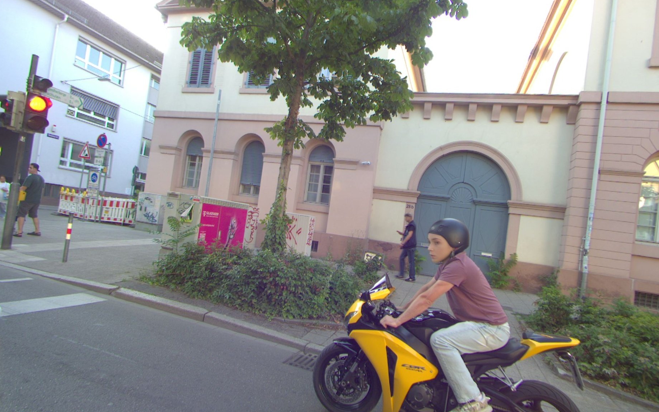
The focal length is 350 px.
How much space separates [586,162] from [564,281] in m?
3.11

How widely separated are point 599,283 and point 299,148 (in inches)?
334

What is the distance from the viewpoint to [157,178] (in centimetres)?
1420

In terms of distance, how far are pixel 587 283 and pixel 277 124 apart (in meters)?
8.77

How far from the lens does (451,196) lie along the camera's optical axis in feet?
36.6

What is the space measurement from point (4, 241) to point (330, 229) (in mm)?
7983

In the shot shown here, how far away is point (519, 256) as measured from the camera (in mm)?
10184

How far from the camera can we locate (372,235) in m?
11.6

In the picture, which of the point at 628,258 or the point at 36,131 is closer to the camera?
the point at 36,131

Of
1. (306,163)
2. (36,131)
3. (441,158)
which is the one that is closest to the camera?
(36,131)

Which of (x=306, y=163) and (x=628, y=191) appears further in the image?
(x=306, y=163)

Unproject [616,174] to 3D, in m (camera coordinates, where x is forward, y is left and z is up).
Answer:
(9.20, -7.49, 0.78)

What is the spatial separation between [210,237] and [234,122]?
706 centimetres

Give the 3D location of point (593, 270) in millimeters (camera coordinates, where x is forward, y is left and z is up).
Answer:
(9228, -6967, -1638)

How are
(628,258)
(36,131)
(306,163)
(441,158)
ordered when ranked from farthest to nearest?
(306,163) > (441,158) > (628,258) > (36,131)

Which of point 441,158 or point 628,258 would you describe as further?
point 441,158

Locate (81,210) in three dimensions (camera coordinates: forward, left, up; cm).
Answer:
(1587, 1100, -21)

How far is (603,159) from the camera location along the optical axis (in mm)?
9377

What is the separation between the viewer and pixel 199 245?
6228 millimetres

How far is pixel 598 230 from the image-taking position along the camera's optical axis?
30.4 ft

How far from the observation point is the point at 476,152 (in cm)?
1095

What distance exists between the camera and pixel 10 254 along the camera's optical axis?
712 cm

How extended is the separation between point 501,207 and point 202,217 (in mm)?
8506
